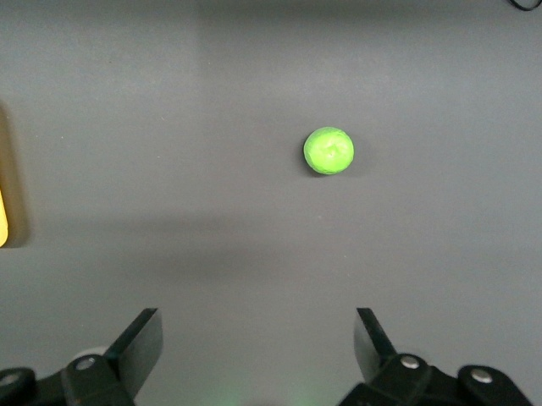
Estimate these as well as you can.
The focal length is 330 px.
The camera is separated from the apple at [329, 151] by 18.7 inches.
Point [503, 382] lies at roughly 3.6 inches from the camera.
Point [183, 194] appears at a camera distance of 21.8 inches.
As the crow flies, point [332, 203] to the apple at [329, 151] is 4.3 inches.
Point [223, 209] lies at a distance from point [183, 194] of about 2.9 inches.
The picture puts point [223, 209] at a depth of 22.0 inches.
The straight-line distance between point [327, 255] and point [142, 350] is 18.5 inches.
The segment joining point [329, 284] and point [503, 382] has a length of 19.8 inches.
